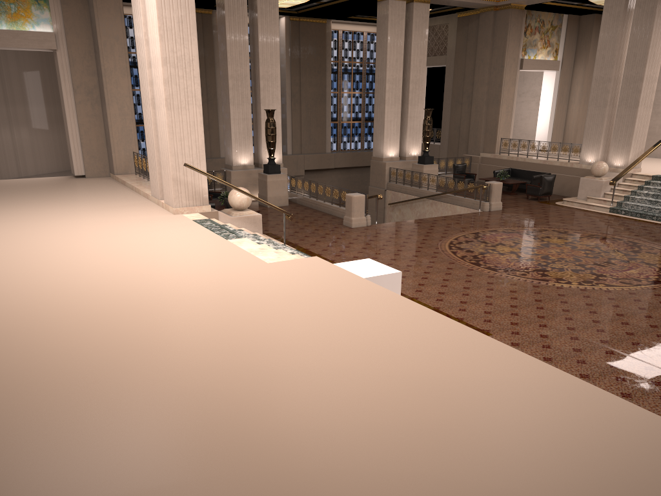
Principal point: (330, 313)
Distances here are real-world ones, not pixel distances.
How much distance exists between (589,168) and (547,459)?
699 inches

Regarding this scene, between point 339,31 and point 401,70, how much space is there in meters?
7.82

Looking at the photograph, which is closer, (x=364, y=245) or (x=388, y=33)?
(x=364, y=245)

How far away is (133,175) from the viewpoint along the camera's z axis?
51.1 ft

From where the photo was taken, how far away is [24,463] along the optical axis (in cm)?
350

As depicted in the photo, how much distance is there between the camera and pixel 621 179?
695 inches

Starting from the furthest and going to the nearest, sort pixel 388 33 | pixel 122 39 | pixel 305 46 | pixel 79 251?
pixel 305 46
pixel 388 33
pixel 122 39
pixel 79 251

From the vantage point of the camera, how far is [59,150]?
2186cm

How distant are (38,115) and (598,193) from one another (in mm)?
19789

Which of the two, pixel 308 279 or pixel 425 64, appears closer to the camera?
pixel 308 279

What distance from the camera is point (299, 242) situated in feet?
42.7

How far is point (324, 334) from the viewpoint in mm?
5434

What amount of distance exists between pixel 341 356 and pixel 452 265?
271 inches

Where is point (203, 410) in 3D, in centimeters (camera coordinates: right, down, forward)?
(-92, 70, 410)

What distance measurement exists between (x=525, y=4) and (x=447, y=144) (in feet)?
19.5

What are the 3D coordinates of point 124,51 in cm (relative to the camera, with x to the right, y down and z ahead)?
(-537, -679, 1479)

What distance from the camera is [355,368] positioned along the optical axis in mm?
4758

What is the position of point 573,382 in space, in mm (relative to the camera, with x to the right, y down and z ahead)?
(1940, 553, 4541)

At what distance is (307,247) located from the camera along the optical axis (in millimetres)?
12578

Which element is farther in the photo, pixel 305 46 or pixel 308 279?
pixel 305 46

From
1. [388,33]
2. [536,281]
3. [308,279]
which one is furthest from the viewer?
[388,33]

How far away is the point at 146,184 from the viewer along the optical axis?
13964 millimetres

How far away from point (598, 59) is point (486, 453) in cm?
1835
